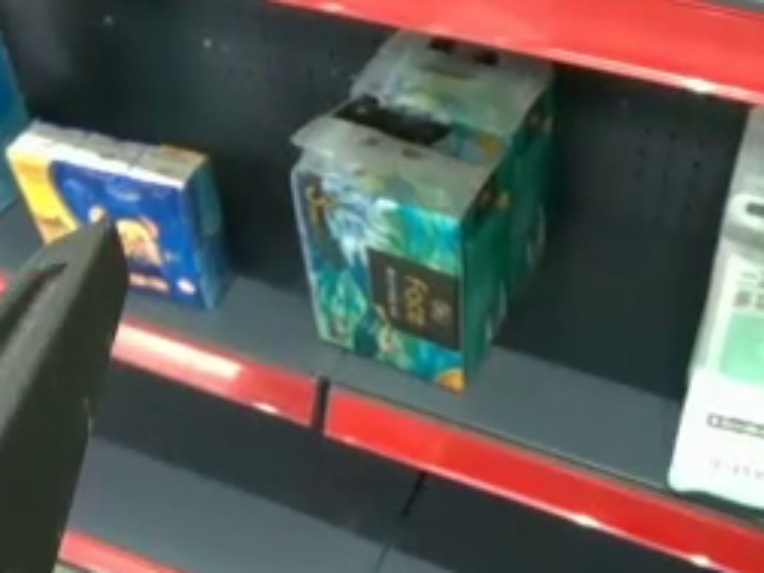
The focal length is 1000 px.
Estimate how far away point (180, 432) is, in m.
1.345
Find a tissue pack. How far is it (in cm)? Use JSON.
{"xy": [92, 180], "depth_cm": 87.7}
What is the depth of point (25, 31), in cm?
106.6
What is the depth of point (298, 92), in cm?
96.4
